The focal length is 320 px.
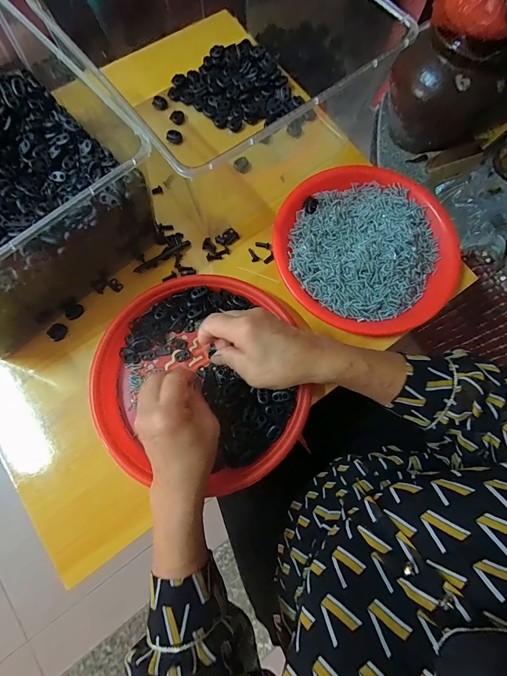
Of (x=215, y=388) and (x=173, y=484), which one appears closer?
(x=173, y=484)

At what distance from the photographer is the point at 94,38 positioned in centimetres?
93.3

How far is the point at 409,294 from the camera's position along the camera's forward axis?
388mm

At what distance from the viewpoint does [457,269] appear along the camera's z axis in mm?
395

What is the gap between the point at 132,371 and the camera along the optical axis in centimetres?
37.0

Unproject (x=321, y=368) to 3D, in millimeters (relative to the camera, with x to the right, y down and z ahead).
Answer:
(58, 26, 270)

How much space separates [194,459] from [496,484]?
0.23m

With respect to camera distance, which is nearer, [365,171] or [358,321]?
[358,321]

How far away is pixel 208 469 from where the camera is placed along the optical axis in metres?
0.28

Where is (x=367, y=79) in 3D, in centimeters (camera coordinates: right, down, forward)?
(39.0, -88.5, 108.4)

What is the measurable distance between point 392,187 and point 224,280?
26.1 centimetres

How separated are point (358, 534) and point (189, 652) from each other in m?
0.16

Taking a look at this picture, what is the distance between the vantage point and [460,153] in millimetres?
1009

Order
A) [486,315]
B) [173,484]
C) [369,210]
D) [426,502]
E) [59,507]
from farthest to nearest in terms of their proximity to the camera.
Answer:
[486,315] → [369,210] → [59,507] → [173,484] → [426,502]

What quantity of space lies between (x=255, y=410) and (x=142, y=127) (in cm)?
29.3

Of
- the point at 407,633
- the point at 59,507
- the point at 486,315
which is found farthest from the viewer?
the point at 486,315

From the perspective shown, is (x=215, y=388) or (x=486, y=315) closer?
(x=215, y=388)

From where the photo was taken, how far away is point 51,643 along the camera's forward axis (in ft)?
2.49

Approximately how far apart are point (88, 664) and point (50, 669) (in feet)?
0.30

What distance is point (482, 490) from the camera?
0.22 metres

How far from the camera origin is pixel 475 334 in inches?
30.41

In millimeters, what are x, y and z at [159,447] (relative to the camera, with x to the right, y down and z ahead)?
(-78, 91, 262)

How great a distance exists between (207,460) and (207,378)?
11.2cm
